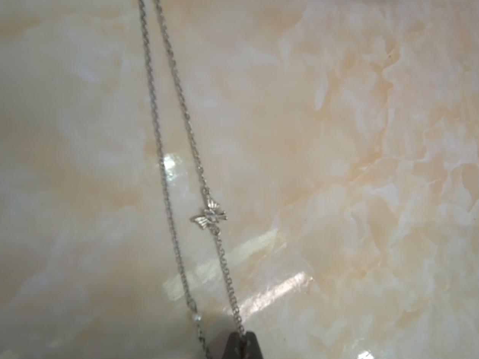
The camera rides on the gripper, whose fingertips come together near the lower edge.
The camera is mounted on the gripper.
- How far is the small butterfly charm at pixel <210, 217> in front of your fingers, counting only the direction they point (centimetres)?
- 2.4 cm
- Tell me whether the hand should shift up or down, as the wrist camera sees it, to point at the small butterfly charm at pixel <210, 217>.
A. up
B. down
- A
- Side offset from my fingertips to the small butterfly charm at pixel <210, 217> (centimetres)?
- 1.3 cm left
